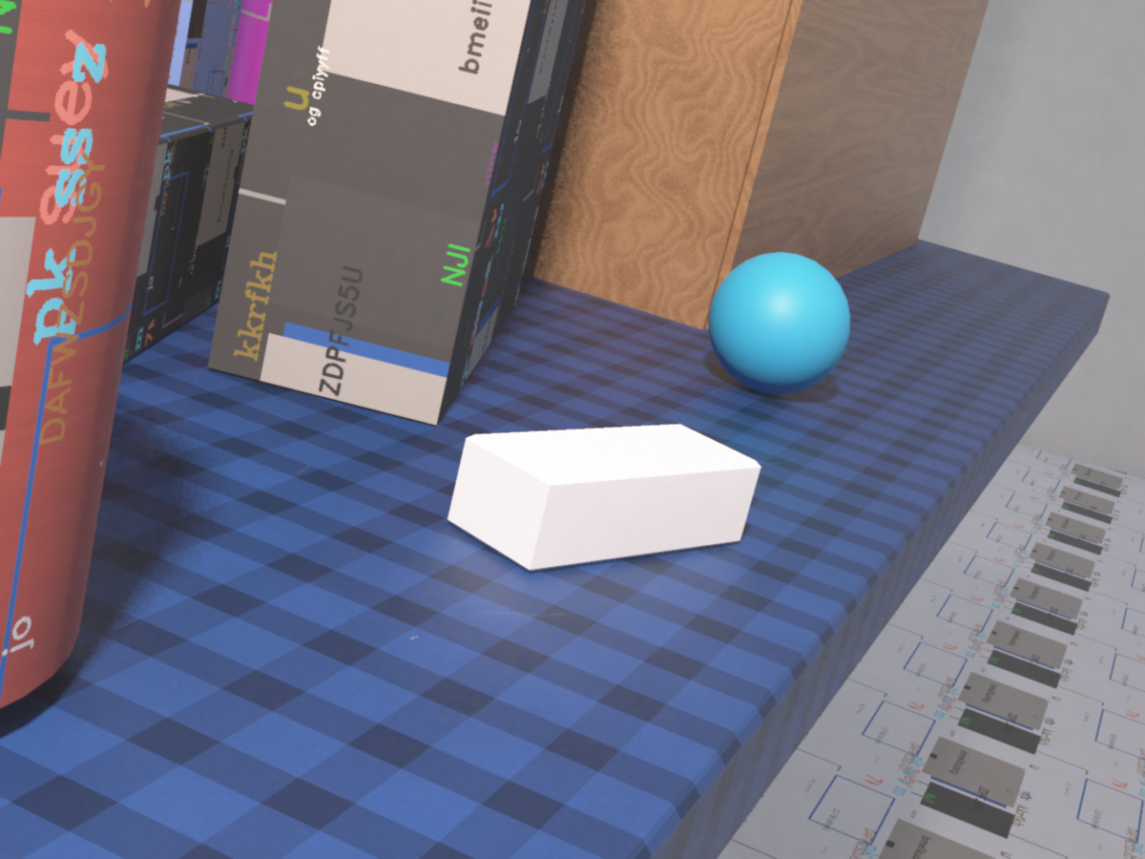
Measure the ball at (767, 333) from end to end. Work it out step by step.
Actual size ~ 4.5 cm
Edge pixels: (728, 373), (828, 273)
Size in the image = sqrt((828 - 728)**2 + (373 - 273)**2) = 141 px
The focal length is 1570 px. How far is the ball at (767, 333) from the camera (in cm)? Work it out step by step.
Depth = focal length * actual size / size in the image = 1570 * 4.5 / 141 = 50.1 cm
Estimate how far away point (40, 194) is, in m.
0.181
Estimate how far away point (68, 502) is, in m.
0.206
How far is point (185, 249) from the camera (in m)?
0.409
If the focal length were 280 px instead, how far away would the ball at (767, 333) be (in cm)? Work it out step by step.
Depth = focal length * actual size / size in the image = 280 * 4.5 / 141 = 8.9 cm
